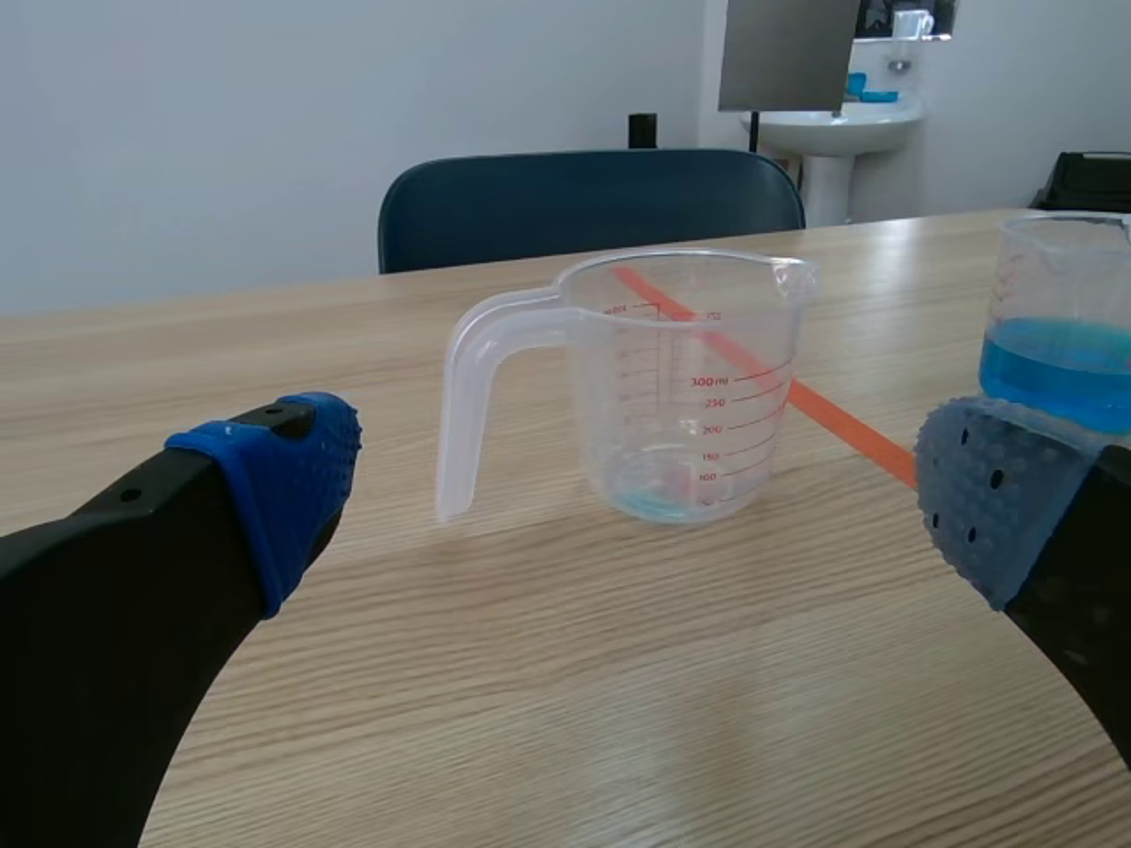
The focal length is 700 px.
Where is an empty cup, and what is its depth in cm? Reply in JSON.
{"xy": [681, 386], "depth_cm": 23.0}
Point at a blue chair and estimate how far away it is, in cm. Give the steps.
Location: (584, 198)
Edges: (379, 220), (786, 176)
Size in the image = sqrt((786 - 379)^2 + (220 - 176)^2) = 409 px
Real size ≈ 42.2 cm
Distance from the camera = focal length * real size / size in the image = 700 * 42.2 / 409 = 72.2 cm
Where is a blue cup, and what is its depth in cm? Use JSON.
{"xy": [1068, 347], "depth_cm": 30.0}
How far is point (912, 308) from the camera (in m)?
0.487
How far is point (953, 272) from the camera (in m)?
0.566
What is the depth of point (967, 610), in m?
0.223
